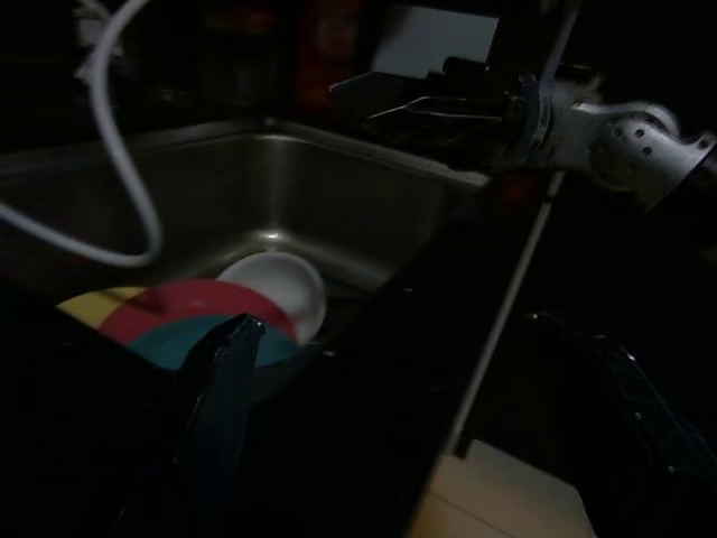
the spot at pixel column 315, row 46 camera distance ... 71 centimeters
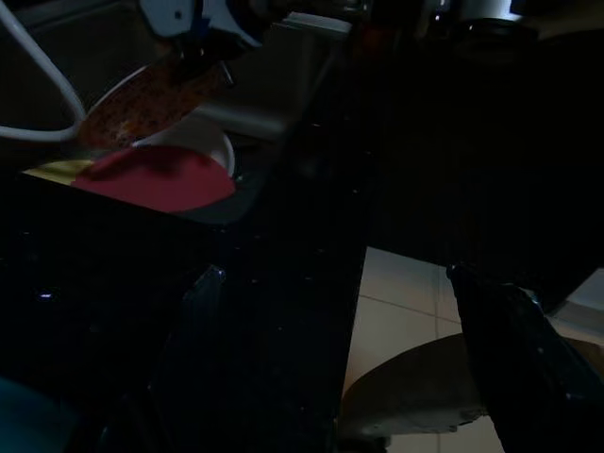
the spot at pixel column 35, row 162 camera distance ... 48 centimeters
